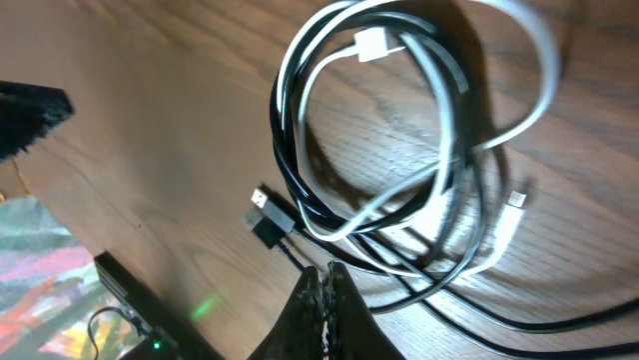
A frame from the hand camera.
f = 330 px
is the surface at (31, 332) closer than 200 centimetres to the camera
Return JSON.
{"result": true}

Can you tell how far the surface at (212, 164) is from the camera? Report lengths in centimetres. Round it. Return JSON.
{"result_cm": 26}

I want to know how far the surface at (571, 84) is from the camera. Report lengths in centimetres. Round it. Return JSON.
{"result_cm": 11}

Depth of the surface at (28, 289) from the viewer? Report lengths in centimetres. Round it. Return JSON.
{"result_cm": 86}

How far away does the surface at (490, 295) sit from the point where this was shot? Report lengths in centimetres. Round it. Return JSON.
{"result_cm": 16}

